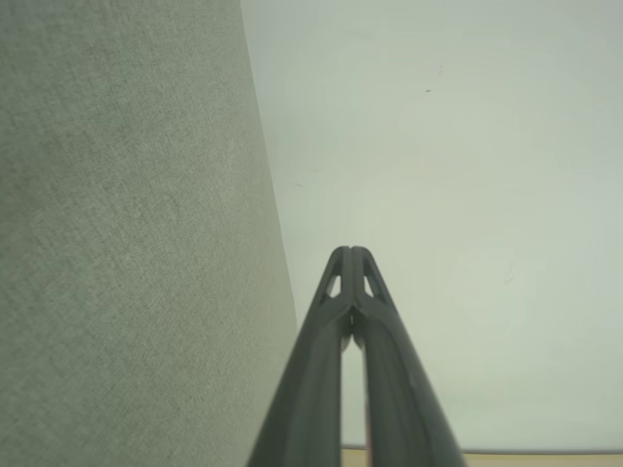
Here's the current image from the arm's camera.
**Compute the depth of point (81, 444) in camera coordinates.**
15.0 cm

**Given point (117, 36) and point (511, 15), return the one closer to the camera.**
Point (117, 36)

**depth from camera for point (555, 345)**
68.0 cm

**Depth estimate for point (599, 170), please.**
49.4 cm

